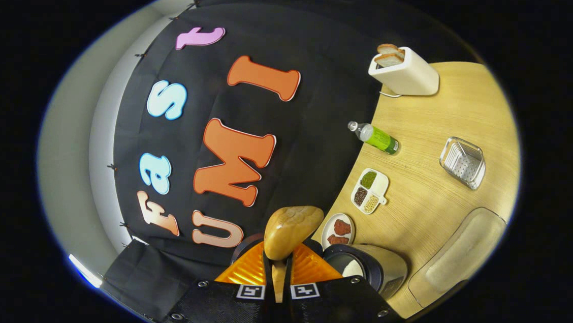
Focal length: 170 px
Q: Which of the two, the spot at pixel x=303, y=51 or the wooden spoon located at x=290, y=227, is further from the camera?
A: spot at pixel x=303, y=51
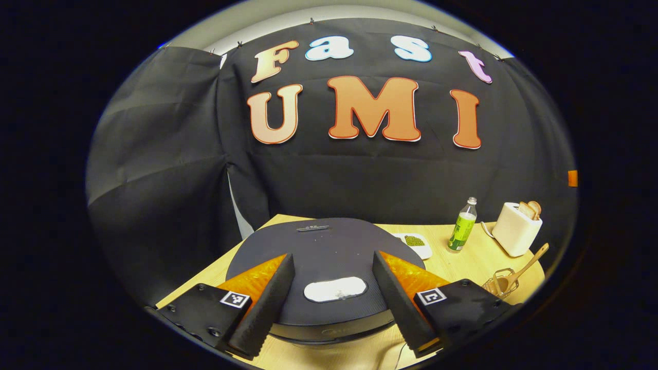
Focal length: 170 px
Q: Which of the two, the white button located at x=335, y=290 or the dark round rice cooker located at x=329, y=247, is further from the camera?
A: dark round rice cooker
